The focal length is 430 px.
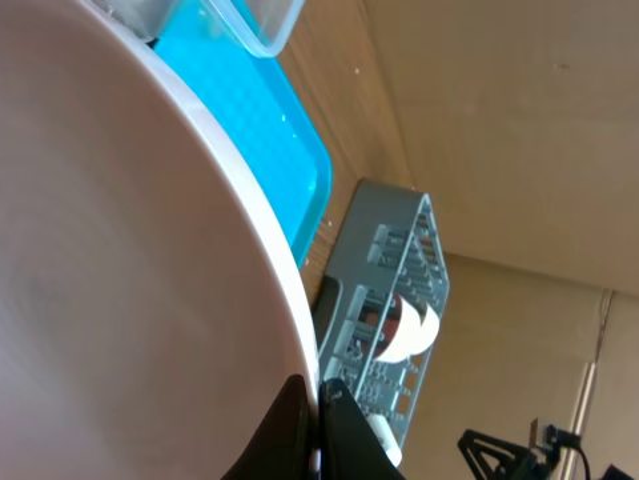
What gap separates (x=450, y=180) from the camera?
87.3 centimetres

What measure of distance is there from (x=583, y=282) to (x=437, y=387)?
452 millimetres

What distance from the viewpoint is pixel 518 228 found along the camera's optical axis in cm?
95.3

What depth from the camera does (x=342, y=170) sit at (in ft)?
1.97

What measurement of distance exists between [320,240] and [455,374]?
0.74 metres

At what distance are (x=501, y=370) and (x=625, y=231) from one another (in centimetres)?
47.1

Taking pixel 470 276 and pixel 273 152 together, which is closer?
pixel 273 152

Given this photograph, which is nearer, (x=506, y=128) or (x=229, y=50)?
(x=229, y=50)

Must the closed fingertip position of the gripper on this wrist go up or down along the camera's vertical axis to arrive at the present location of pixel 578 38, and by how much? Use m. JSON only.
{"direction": "up", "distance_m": 0.264}

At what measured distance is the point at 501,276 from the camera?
1.19 meters

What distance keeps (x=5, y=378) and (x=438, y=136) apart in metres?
0.73

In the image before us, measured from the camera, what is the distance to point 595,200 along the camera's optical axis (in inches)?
29.72

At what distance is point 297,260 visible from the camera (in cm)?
51.7

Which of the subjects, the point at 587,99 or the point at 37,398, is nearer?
the point at 37,398

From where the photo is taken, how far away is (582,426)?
3.268ft

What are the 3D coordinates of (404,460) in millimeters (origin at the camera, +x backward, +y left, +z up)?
(-1114, -219, -570)

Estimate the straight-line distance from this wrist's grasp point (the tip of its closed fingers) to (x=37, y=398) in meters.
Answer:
0.10

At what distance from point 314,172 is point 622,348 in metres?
0.93

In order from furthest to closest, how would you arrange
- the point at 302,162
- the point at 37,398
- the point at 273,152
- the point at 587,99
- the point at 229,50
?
the point at 587,99
the point at 302,162
the point at 273,152
the point at 229,50
the point at 37,398

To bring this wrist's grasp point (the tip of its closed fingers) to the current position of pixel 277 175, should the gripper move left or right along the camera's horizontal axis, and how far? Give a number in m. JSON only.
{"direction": "left", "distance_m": 0.043}

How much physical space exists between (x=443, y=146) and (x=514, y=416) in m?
0.71

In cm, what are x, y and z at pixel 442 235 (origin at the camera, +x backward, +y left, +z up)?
(-113.6, -32.2, 1.2)

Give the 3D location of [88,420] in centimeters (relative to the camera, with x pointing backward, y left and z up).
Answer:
(-13.5, 7.3, -5.7)

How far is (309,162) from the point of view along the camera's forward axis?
20.13 inches

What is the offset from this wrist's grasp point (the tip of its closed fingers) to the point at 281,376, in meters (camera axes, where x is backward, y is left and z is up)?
(-0.005, 0.007, 0.002)

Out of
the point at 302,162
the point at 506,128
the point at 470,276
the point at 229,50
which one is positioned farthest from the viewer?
the point at 470,276

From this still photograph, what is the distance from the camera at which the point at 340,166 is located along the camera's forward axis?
589mm
